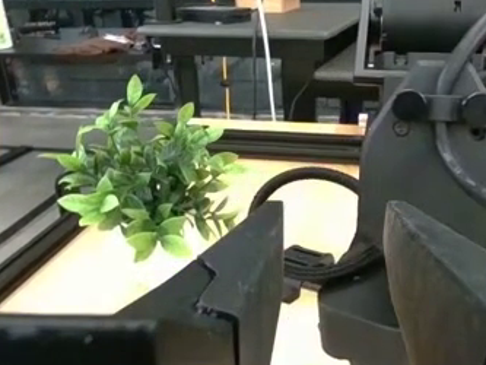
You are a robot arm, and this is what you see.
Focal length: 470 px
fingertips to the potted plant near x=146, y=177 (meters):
0.313
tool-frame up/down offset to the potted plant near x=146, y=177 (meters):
down: 0.107
